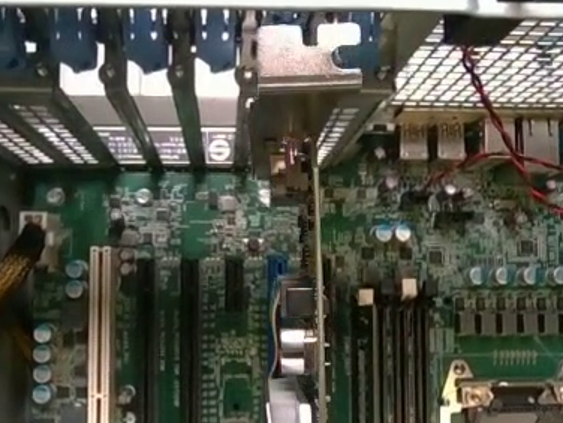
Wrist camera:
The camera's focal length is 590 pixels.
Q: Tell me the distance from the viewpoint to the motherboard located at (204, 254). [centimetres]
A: Around 28.0 cm.
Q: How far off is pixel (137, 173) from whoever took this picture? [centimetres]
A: 28.2 cm from the camera.
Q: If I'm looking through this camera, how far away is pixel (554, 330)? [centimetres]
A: Maybe 28.5 cm.
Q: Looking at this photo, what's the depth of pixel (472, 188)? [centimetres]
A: It's roughly 29.6 cm from the lens.
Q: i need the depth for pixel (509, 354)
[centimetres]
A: Somewhere near 28.7 cm.
